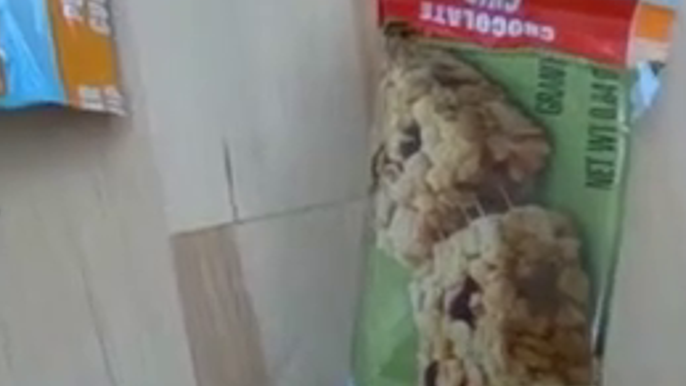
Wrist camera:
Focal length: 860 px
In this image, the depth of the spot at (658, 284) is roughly four inches.
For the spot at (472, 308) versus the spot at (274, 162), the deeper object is the spot at (274, 162).
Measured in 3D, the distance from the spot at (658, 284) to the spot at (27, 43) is three inches.
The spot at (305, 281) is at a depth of four inches.
